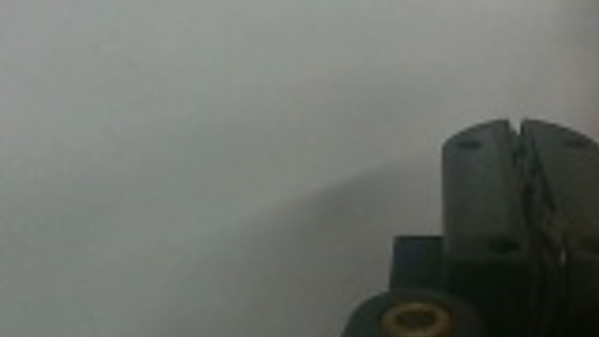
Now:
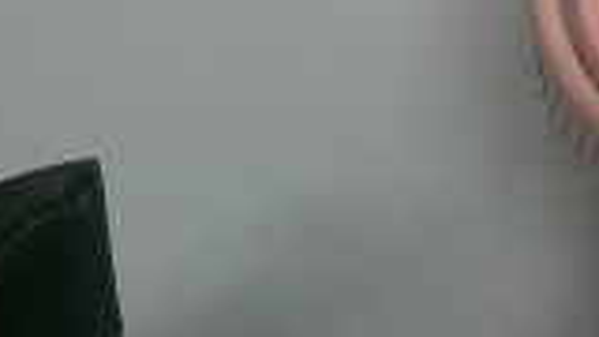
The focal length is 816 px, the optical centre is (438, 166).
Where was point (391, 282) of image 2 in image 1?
[381, 76]
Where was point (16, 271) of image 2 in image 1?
on the gripper
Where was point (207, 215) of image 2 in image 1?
out of view
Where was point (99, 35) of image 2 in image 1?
out of view
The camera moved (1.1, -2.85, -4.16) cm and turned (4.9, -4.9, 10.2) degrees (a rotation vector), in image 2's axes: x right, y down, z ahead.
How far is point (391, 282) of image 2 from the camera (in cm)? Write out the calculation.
Match in image 1: (381, 76)
Lens distortion: small
Without the rotation = (381, 76) rotated by (-4.9, 4.9, -10.2) degrees = (442, 151)
Disparity in y = 151 - 282 = -131 px
Pixels from centre = 151 - 166 = -15 px
Depth = (focal length * move down - pixels from centre * move ahead) / disparity = (816 * (-2.85) - (-15) * (-4.16)) / (-131) = (-2325.6 - 62.4) / (-131) = -2388 / (-131) = 18.2 cm
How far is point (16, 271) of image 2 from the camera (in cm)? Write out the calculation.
Match in image 1: it moves with the camera, so can't triangulate
Estimated depth ≈ 7.1 cm
